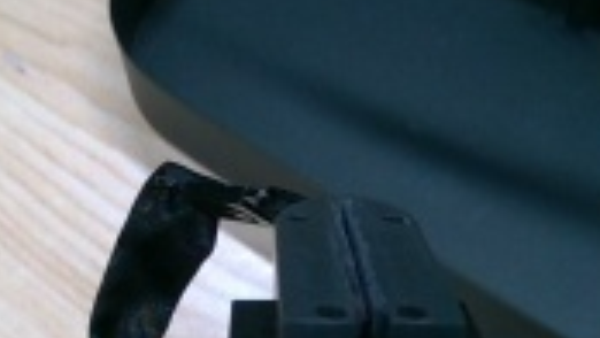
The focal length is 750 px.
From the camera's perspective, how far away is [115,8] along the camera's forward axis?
0.277m

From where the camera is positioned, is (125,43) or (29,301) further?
(125,43)

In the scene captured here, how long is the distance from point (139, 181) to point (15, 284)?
53 mm

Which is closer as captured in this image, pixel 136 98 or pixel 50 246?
pixel 50 246

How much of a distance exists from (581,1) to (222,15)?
0.450 feet

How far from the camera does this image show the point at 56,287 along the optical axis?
0.224 metres

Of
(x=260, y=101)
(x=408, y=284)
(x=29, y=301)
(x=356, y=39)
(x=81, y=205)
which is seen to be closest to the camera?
(x=408, y=284)

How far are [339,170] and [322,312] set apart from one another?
0.167 m

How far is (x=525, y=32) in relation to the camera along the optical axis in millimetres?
291

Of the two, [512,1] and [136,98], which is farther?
[512,1]

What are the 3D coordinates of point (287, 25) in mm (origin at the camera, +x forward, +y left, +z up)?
(302, 5, 56)

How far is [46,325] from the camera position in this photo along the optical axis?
21.4 centimetres

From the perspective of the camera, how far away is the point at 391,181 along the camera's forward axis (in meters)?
0.244

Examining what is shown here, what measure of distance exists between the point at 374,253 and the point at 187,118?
0.154 m

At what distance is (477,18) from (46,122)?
0.168 meters

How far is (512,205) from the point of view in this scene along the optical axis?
0.769 feet

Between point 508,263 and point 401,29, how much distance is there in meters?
0.114

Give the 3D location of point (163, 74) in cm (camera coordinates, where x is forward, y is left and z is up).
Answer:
(28.6, 5.1, 3.5)

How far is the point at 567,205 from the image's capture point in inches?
9.23

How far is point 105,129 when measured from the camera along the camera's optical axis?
10.59 inches

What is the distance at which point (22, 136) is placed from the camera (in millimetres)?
269

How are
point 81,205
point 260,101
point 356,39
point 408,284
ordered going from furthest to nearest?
point 356,39, point 260,101, point 81,205, point 408,284

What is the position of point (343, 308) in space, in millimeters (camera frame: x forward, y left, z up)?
(81, -5, -15)
